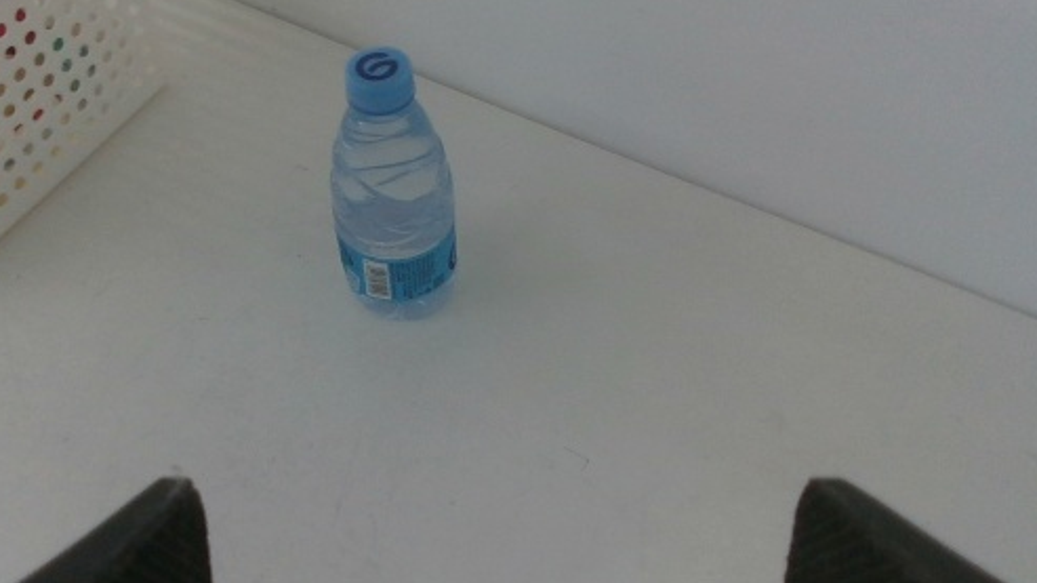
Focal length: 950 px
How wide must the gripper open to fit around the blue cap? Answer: 3.1cm
